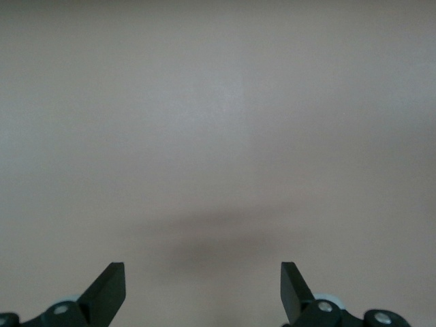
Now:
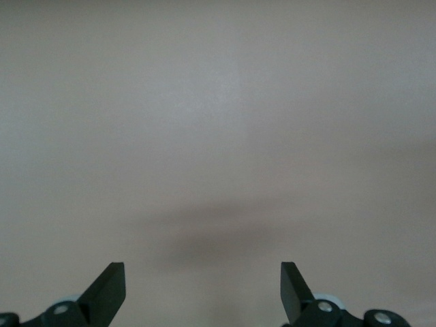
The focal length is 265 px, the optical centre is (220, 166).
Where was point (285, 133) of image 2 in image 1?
[288, 143]
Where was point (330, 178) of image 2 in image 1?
[332, 188]
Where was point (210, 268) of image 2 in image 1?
[210, 276]
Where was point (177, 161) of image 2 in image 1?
[180, 168]
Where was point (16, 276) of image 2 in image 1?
[15, 279]
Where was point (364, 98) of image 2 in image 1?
[367, 110]
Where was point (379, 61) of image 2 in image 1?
[382, 74]
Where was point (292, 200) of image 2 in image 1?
[293, 210]
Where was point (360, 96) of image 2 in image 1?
[362, 108]
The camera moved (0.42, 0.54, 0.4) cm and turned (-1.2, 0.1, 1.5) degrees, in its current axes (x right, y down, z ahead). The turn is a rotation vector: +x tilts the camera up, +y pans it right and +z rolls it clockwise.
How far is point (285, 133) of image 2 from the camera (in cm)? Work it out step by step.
Match in image 1: (288, 143)
Lens distortion: small
Corrected for the turn = (288, 143) rotated by (1.2, -0.1, -1.5) degrees = (287, 136)
Shift in y = 136 - 133 = 3 px, too small to triangulate
Depth: about 60.0 cm
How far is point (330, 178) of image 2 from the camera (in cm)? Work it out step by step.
Match in image 1: (332, 188)
Lens distortion: small
Corrected for the turn = (332, 188) rotated by (1.2, -0.1, -1.5) degrees = (332, 179)
Shift in x = 332 - 330 = 2 px, too small to triangulate
Depth: about 61.3 cm
